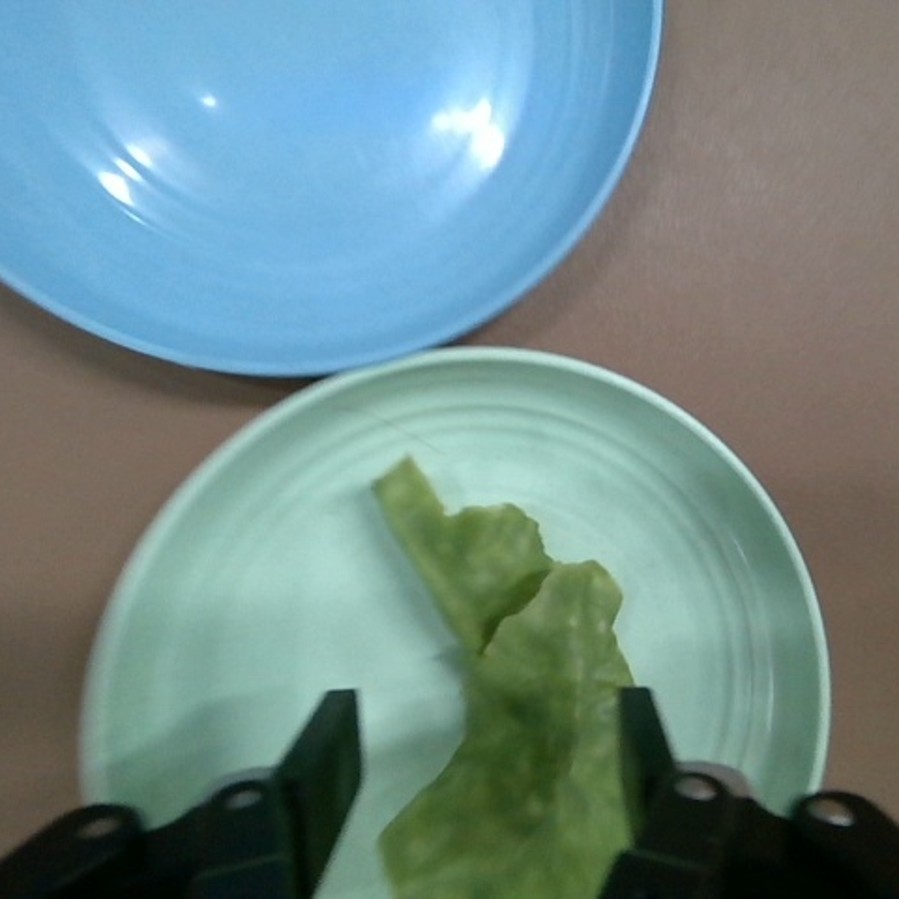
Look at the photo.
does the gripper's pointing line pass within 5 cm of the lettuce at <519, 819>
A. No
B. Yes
B.
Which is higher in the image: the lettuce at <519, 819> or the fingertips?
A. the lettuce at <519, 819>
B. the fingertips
B.
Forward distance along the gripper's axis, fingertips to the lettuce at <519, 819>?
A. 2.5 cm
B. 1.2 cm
B.
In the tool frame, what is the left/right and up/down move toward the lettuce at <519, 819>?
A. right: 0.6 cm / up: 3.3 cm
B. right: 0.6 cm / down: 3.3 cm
B.
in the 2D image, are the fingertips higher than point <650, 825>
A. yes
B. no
A.
